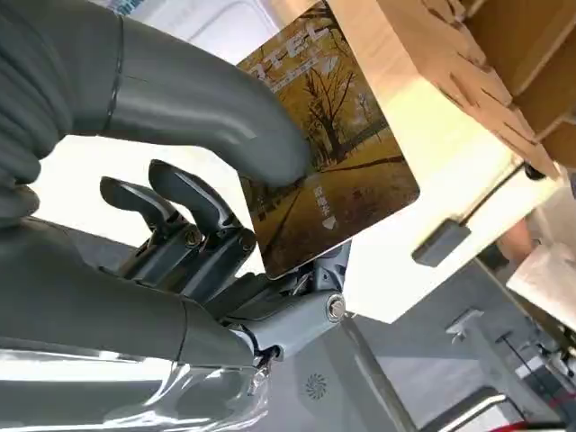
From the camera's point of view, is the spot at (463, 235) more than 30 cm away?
yes
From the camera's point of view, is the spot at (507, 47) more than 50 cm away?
no
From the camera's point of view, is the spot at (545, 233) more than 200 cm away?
no
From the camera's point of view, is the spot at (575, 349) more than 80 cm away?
yes
